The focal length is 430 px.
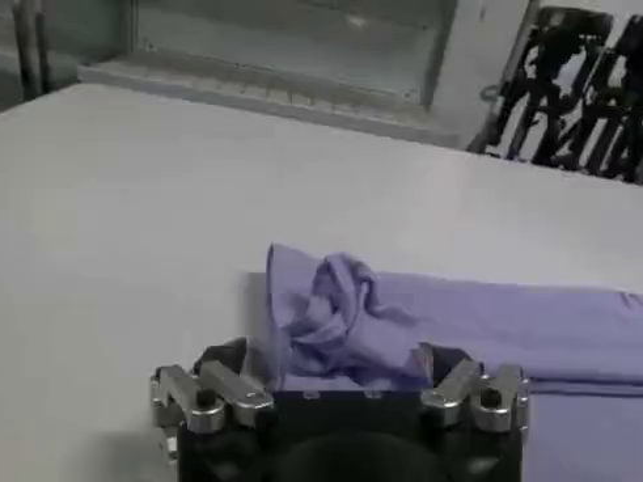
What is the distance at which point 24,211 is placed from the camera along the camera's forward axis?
0.978 feet

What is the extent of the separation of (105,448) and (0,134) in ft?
1.224

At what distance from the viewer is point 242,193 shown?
39.9 centimetres

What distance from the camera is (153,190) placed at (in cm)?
36.7

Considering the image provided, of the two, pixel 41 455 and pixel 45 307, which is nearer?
pixel 41 455

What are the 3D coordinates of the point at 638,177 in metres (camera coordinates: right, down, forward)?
(1.037, -0.208, 1.438)

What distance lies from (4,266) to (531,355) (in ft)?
1.024

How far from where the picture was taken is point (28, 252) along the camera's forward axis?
26.1 centimetres

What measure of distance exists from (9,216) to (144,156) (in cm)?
15.6

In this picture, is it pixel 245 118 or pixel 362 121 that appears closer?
pixel 245 118

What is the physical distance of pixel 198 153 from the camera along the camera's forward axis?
462 millimetres

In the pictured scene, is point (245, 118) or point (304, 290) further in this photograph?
point (245, 118)

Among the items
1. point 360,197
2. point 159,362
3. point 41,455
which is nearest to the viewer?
point 41,455

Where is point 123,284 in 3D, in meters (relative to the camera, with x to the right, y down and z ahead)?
(-0.118, 0.026, 0.253)

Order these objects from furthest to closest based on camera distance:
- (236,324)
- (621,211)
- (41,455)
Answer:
(621,211)
(236,324)
(41,455)

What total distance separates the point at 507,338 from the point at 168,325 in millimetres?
202

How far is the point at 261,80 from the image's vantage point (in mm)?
1196

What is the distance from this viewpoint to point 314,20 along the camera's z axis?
1.264 meters

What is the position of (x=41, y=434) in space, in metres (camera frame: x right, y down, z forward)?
(-0.111, 0.077, 0.166)

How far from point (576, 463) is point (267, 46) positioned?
1312 millimetres

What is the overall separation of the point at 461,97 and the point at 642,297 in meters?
1.159

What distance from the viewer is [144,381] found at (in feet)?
0.648

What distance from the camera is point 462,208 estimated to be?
1.569ft
